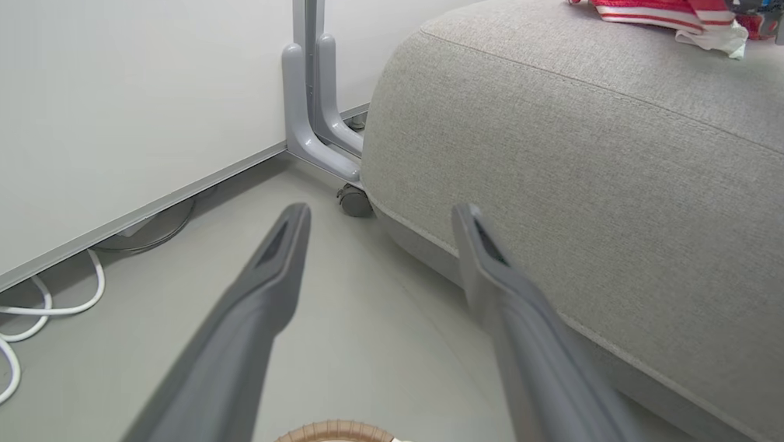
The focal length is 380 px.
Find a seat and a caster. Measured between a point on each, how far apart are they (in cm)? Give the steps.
Seat: at (636, 177), depth: about 28.7 cm
Caster: at (353, 200), depth: about 63.9 cm
Offset across the image: about 25.5 cm
Depth offset = 63.9 - 28.7 = 35.2 cm
Distance = sqrt(offset across the image^2 + depth offset^2) = sqrt(25.5^2 + 35.2^2) = 43.5 cm
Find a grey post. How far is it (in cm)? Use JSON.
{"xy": [302, 73], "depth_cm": 61.1}
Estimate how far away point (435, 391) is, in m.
0.428
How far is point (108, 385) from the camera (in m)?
0.388
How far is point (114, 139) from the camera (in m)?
0.424
